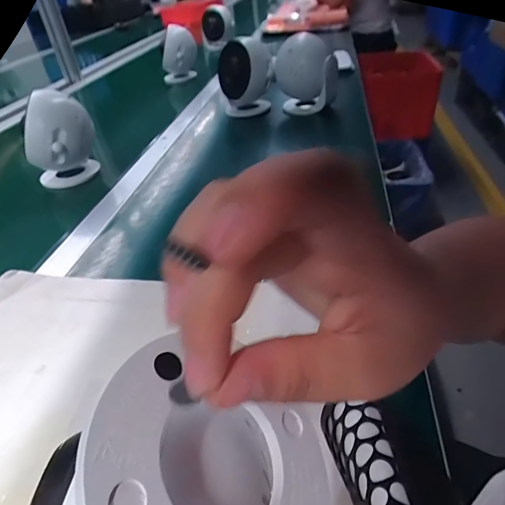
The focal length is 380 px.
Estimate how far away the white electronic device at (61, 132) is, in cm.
56.9
